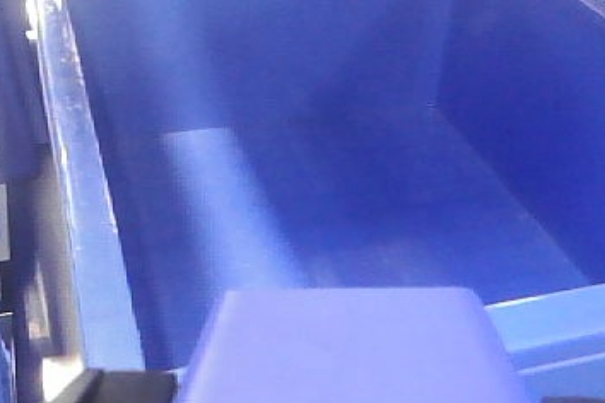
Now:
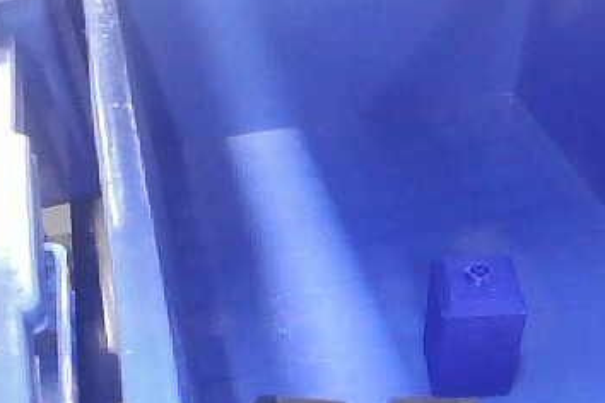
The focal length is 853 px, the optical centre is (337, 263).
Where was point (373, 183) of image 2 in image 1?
[304, 177]
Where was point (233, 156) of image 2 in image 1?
[168, 151]
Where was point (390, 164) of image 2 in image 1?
[320, 161]
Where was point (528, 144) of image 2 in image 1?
[449, 147]
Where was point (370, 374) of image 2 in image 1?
hidden
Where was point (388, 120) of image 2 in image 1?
[319, 124]
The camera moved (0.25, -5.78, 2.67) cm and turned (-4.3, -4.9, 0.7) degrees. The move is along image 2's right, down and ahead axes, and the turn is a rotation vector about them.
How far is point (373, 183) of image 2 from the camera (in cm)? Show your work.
In image 1: (304, 177)
Lens distortion: small
With the camera's turn undone = (304, 177) rotated by (4.3, 4.9, -0.7) degrees = (376, 112)
Disparity in y = 112 - 183 = -71 px
Pixels from centre = 112 - 263 = -151 px
Depth = (focal length · move down - pixels from centre · move ahead) / disparity = (853 · (-5.78) - (-151) · 2.67) / (-71) = (-4930.34 - (-403.17)) / (-71) = -4527.17 / (-71) = 63.8 cm
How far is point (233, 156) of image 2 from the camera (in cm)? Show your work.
In image 1: (168, 151)
Lens distortion: small
With the camera's turn undone = (168, 151) rotated by (4.3, 4.9, -0.7) degrees = (239, 89)
Disparity in y = 89 - 156 = -67 px
Pixels from centre = 89 - 263 = -174 px
Depth = (focal length · move down - pixels from centre · move ahead) / disparity = (853 · (-5.78) - (-174) · 2.67) / (-67) = (-4930.34 - (-464.58)) / (-67) = -4465.76 / (-67) = 66.7 cm
